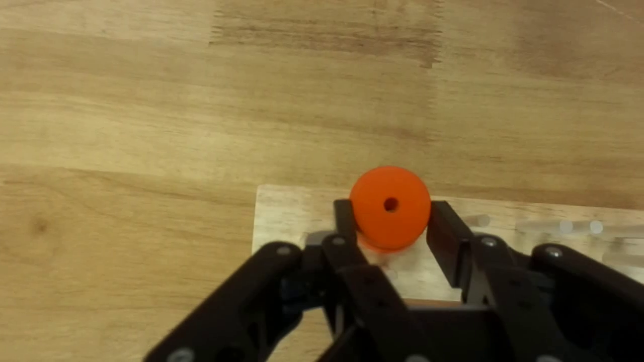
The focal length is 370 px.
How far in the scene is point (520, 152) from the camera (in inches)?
8.43

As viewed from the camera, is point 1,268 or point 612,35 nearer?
point 1,268

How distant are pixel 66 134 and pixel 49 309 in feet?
0.30

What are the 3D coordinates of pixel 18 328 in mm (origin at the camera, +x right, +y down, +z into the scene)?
(-153, 73, 185)

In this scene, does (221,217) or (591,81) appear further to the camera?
(591,81)

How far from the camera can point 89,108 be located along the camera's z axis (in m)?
0.20

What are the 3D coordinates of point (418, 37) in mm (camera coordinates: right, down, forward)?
(57, -87, 221)

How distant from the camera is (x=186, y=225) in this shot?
197 mm

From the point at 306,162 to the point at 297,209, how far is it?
0.089 feet

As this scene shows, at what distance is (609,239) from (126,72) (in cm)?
28.7

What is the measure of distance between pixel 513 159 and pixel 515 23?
3.35 inches

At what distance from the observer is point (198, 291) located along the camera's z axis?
0.632 ft

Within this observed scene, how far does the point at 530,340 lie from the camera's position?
0.07m

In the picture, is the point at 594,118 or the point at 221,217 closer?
the point at 221,217

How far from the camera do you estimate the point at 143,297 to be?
19.1 centimetres

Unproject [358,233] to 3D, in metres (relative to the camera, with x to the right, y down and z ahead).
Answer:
(0.016, 0.023, 0.165)

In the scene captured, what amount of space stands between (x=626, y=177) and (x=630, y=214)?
0.070ft

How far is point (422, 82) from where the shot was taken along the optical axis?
0.22 metres

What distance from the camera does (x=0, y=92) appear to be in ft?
0.66

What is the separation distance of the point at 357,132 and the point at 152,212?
4.72 inches

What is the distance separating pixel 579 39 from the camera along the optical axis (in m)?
0.23
